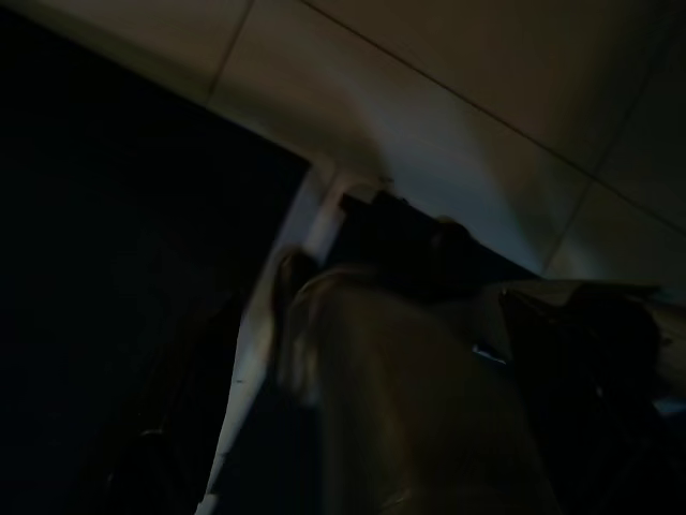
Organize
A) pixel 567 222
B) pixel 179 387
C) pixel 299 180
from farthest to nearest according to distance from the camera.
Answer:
1. pixel 567 222
2. pixel 299 180
3. pixel 179 387

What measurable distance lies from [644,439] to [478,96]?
608 mm

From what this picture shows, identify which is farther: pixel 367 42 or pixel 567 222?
pixel 567 222

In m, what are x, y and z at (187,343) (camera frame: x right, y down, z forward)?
(-0.030, 0.016, 0.082)

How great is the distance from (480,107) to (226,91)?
0.339m

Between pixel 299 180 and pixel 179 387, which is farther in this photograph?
pixel 299 180

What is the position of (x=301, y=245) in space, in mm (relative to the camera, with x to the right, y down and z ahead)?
(-57, -14, 546)

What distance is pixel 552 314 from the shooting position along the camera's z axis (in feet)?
0.315

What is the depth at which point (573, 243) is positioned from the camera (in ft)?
2.261

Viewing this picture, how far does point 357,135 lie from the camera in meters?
0.553

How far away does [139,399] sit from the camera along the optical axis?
0.235ft

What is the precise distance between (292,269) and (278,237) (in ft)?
0.144

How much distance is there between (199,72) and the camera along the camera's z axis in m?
0.507

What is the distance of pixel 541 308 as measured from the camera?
100 mm

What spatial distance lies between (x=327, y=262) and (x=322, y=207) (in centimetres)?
7.0

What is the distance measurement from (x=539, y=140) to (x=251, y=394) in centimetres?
54.4

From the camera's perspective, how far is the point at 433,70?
1.899 ft

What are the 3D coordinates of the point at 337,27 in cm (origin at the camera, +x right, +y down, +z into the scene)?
(-1.3, -28.3, 54.0)

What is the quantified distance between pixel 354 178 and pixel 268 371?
271mm

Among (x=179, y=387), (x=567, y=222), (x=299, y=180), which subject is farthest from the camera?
(x=567, y=222)

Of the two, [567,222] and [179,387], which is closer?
[179,387]

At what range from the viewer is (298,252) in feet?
1.792

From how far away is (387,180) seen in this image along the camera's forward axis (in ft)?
1.860
